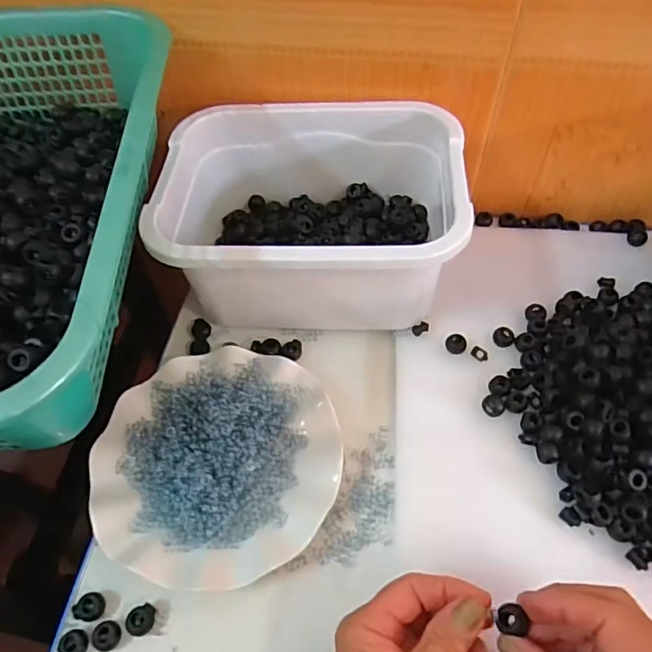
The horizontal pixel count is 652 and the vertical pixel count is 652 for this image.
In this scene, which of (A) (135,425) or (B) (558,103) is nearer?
(A) (135,425)

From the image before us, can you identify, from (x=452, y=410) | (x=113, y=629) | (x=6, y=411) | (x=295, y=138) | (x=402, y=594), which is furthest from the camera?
(x=295, y=138)

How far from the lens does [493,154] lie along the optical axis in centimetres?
52.9

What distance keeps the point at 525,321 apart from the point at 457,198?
13.8 centimetres

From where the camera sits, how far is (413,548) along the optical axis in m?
0.386

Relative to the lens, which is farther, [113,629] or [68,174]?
[68,174]

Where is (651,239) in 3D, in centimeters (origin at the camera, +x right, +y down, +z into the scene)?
(33.1, -8.8, 55.1)

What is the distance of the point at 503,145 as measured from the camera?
52.0 cm

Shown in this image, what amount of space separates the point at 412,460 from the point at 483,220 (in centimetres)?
28.8

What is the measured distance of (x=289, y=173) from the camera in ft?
1.774

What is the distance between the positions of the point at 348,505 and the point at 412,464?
0.059m

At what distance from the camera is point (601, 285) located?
1.668 ft

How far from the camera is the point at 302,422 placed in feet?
1.413

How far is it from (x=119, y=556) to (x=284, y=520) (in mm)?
113

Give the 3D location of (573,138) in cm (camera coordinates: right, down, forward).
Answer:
(22.8, -17.3, 50.1)

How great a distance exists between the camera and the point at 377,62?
476 millimetres

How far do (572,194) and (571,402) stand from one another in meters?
0.240

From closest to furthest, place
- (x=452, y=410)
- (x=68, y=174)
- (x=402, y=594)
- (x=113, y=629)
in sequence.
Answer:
1. (x=402, y=594)
2. (x=113, y=629)
3. (x=68, y=174)
4. (x=452, y=410)

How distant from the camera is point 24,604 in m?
0.507

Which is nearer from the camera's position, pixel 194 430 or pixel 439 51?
pixel 194 430

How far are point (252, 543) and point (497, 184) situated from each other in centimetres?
41.4

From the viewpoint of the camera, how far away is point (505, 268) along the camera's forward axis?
1.729 feet

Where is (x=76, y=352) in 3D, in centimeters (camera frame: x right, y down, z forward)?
(-11.8, 1.3, 25.8)
